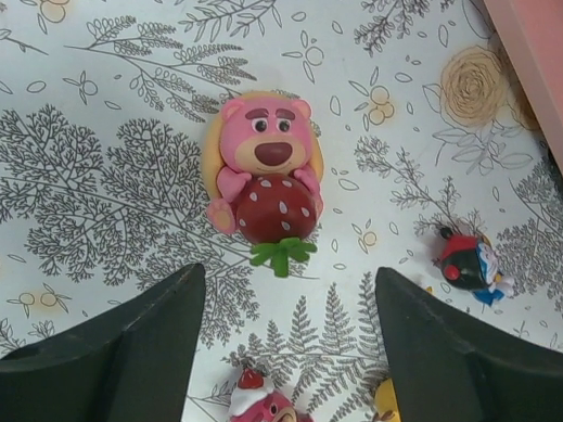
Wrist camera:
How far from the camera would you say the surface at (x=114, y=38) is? 17.6 centimeters
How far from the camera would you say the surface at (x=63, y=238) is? 19.0 centimeters
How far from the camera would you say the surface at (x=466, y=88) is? 21.2 centimeters
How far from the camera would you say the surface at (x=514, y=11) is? 17.8 centimeters
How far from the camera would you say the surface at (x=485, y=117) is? 21.8 centimeters
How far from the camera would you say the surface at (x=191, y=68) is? 18.4 centimeters
